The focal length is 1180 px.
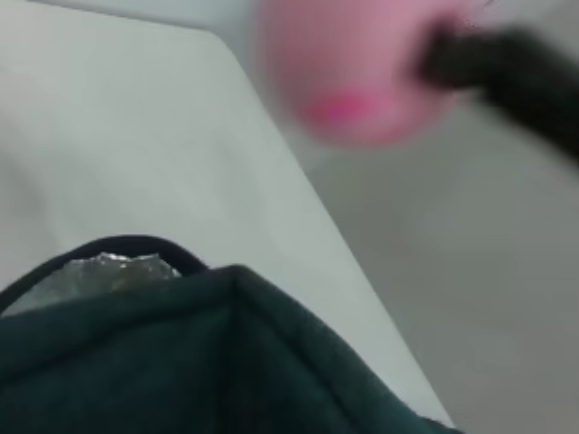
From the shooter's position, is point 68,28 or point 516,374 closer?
point 68,28

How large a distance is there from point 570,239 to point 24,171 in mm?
1029

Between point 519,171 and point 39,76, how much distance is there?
93.9 centimetres

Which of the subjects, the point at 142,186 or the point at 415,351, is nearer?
the point at 142,186

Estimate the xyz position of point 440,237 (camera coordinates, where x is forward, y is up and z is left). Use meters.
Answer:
(1.503, -0.026, -0.191)

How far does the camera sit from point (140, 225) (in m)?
0.624

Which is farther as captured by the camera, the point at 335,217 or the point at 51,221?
the point at 335,217

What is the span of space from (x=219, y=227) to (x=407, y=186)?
2.660 ft

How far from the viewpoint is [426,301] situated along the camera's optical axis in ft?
5.012

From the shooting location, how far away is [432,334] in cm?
153.8

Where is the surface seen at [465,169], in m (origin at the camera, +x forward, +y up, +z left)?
(1.475, 0.059, -0.219)

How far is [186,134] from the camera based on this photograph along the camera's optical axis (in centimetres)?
74.2

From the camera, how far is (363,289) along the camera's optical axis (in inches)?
34.07

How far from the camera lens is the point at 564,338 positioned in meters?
1.500

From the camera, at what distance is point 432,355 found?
1545 mm

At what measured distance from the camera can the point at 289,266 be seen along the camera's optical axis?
0.771 m

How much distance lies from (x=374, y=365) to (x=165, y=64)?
0.808 ft
